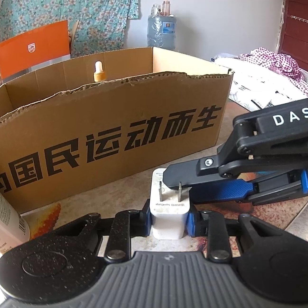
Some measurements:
depth order the cardboard box near (110, 132) vs pixel (217, 87) - farther: Pixel (217, 87).
straight-line distance the cardboard box near (110, 132) to pixel (67, 83): 227 mm.
camera depth of pixel (199, 203): 159 mm.
depth at pixel (205, 56): 1820 mm.
more remote of pixel (143, 91) and pixel (67, 83): Pixel (67, 83).
